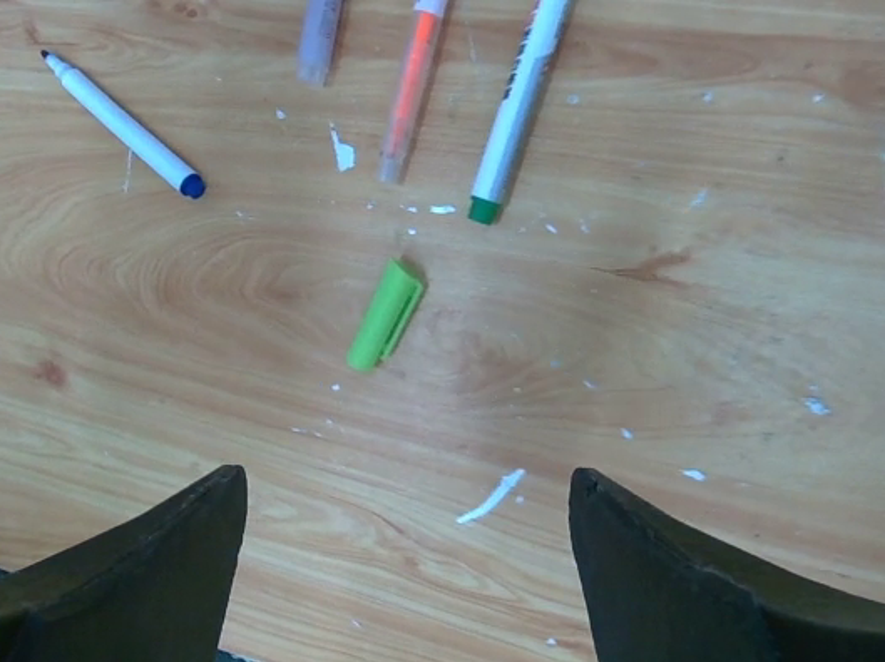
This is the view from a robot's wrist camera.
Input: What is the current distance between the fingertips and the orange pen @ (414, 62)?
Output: 0.143 meters, roughly.
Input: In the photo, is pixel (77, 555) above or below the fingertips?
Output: Pixel (77, 555) appears below the fingertips in the photo.
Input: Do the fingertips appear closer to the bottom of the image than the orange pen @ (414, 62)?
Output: Yes.
